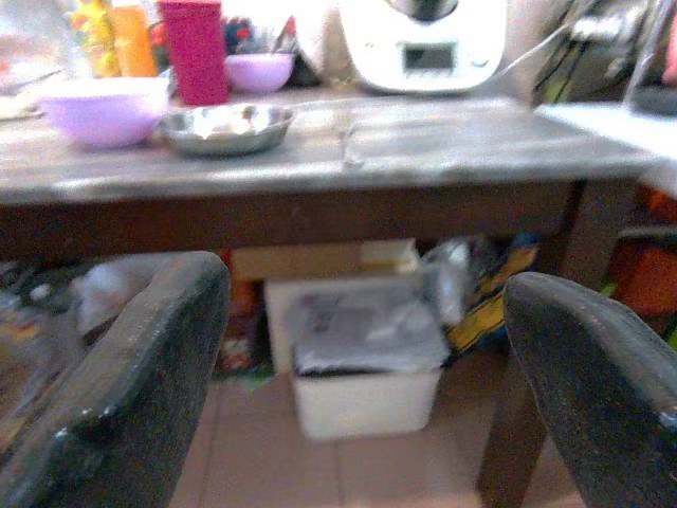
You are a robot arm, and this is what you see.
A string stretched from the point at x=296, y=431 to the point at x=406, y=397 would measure 27.5cm.
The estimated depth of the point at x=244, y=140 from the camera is 43.5cm.
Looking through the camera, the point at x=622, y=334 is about 6.9cm away.
